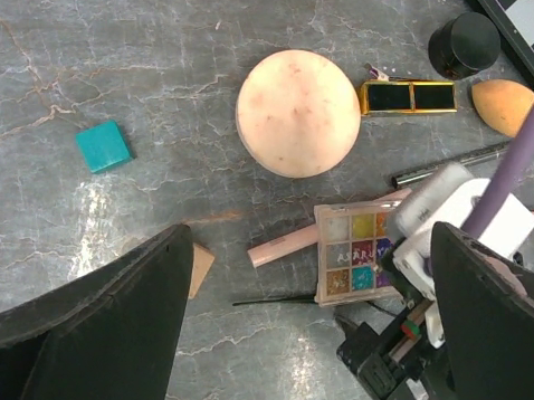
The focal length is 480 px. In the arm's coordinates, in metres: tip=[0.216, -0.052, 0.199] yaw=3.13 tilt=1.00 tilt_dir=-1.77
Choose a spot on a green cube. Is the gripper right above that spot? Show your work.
Green cube: pixel (102, 145)
Where the gripper would land: (233, 225)
Offset right in the picture ≈ -0.083 m
Offset up in the picture ≈ 0.049 m
Picture right, in the arm's axes = (cos(yaw), sin(yaw)) = (cos(3.13), sin(3.13)) = (-1.000, 0.012)
Picture up, in the arm's axes = (-sin(yaw), cos(yaw)) = (-0.012, -1.000)
Move = offset right * picture right + offset up * picture up = -0.083 * (-1.000, 0.012) + 0.049 * (-0.012, -1.000) = (0.082, -0.050) m
New position = tip + move = (0.216, -0.052) + (0.082, -0.050) = (0.298, -0.102) m
Length of the move = sqrt(0.082^2 + (-0.050)^2) = 0.096 m
Lined up (within 0.02 m)? 0.096 >= 0.02, so no
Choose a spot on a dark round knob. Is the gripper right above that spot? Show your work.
Dark round knob: pixel (464, 41)
Where the gripper would land: (233, 225)
Offset right in the picture ≈ 0.163 m
Offset up in the picture ≈ 0.134 m
Picture right, in the arm's axes = (cos(yaw), sin(yaw)) = (cos(3.13), sin(3.13)) = (-1.000, 0.012)
Picture up, in the arm's axes = (-sin(yaw), cos(yaw)) = (-0.012, -1.000)
Move = offset right * picture right + offset up * picture up = 0.163 * (-1.000, 0.012) + 0.134 * (-0.012, -1.000) = (-0.165, -0.132) m
New position = tip + move = (0.216, -0.052) + (-0.165, -0.132) = (0.051, -0.184) m
Length of the move = sqrt((-0.165)^2 + (-0.132)^2) = 0.211 m
Lined up (within 0.02 m)? 0.211 >= 0.02, so no
